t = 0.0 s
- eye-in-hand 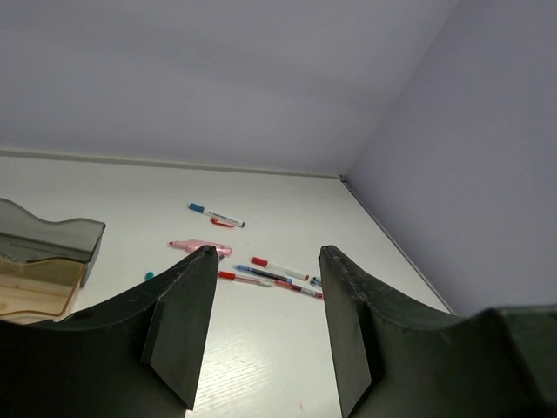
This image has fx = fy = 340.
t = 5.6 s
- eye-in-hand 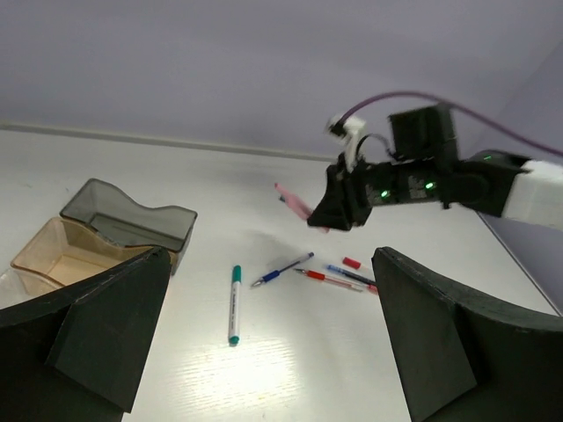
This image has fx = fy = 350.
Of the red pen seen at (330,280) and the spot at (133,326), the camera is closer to the spot at (133,326).
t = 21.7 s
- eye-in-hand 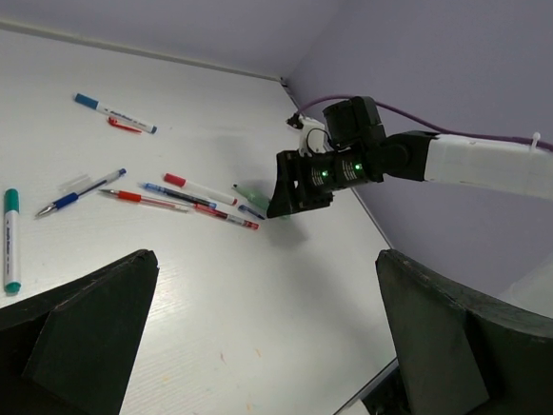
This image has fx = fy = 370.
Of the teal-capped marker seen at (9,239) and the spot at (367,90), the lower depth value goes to the teal-capped marker seen at (9,239).
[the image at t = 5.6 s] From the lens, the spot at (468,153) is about 99 cm away.
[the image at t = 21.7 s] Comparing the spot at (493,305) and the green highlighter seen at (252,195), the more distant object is the green highlighter seen at (252,195).
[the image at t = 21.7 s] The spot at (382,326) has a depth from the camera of 66 cm.
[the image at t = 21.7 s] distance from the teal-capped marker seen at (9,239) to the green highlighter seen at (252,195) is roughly 36 cm
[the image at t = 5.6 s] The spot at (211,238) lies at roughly 56 cm from the camera.
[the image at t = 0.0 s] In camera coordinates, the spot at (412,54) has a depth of 91 cm.
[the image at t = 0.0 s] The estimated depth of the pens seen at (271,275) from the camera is 65 cm.
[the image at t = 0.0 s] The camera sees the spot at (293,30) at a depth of 72 cm.
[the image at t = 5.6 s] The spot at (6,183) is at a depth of 51 cm.
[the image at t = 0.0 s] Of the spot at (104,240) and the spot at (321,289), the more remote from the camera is the spot at (321,289).
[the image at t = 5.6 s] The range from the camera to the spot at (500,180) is 34 cm.
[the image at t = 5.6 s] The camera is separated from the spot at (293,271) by 57 cm.
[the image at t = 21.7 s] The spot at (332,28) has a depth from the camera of 94 cm.
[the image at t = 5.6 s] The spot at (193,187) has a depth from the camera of 62 cm.
